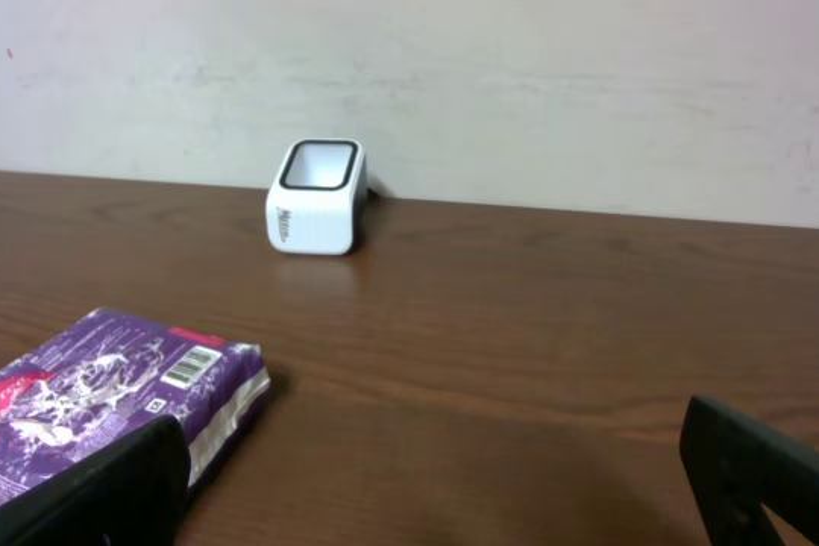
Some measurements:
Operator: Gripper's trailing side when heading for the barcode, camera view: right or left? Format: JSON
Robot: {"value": "right"}
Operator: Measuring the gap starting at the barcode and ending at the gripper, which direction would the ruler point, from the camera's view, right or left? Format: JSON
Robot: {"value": "right"}
